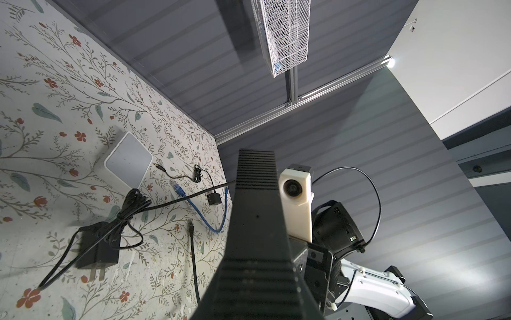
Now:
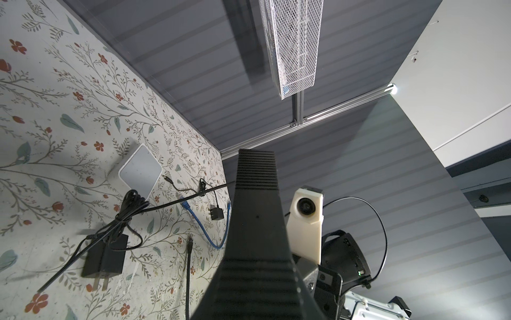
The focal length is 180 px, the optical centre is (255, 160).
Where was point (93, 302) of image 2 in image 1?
[89, 292]
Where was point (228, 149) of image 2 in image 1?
[223, 134]
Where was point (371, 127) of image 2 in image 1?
[367, 102]
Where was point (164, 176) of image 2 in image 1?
[155, 164]
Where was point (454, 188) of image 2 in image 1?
[450, 159]
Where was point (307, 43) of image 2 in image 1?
[299, 14]
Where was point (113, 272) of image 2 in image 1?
[109, 262]
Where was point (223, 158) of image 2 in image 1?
[218, 143]
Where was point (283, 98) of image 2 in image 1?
[275, 75]
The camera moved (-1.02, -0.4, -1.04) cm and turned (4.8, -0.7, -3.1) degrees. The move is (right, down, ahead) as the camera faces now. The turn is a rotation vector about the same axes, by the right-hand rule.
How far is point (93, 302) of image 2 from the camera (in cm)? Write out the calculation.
In image 1: (89, 292)
Lens distortion: small, but non-square pixels can throw off triangulation
Depth by eye ≈ 22.4 cm
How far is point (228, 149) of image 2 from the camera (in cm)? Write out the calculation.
In image 1: (223, 134)
Lens distortion: small
With the camera's turn undone = (223, 134) rotated by (-4.8, 0.7, 3.1) degrees = (227, 148)
Parallax in x = 227 - 228 = -1 px, too small to triangulate
Depth by eye ≈ 100.5 cm
